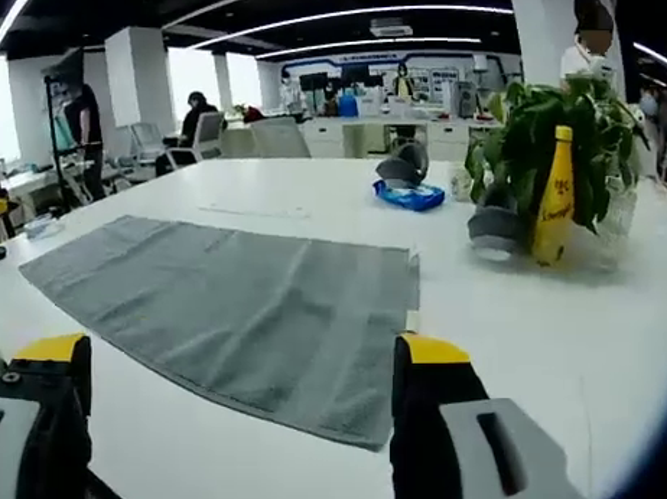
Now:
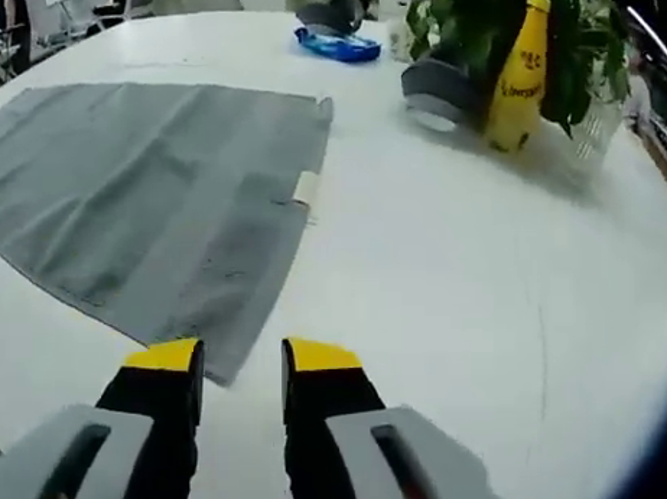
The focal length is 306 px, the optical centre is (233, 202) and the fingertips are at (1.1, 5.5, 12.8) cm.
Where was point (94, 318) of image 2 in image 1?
[271, 421]
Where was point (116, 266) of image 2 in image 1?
[279, 382]
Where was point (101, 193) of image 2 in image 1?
[253, 329]
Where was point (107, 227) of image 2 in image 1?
[263, 354]
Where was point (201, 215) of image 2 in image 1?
[341, 345]
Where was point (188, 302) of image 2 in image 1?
[343, 403]
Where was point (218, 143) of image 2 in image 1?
[341, 290]
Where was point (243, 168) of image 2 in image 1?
[365, 309]
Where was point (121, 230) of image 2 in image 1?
[277, 356]
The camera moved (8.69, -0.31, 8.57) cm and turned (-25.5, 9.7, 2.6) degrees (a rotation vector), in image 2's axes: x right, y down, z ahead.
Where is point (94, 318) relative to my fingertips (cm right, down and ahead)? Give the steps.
In image 1: (271, 421)
Lens distortion: too large to triangulate
Depth by eye ≈ 17.6 cm
Right of the camera ≈ -9.2 cm
Down from the camera ≈ 7.6 cm
Offset = (right, down, depth) - fingertips = (-9.2, 7.6, 17.6) - (1.1, 5.5, 12.8) = (-10.3, 2.1, 4.8) cm
Would the fingertips close on that exact spot? no
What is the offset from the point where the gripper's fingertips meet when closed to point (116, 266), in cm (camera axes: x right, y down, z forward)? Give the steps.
In image 1: (279, 382)
Lens distortion: too large to triangulate
Depth by eye ≈ 20.5 cm
Right of the camera ≈ -8.5 cm
Down from the camera ≈ 4.6 cm
Offset = (right, down, depth) - fingertips = (-8.5, 4.6, 20.5) - (1.1, 5.5, 12.8) = (-9.6, -0.9, 7.7) cm
Would the fingertips close on that exact spot? no
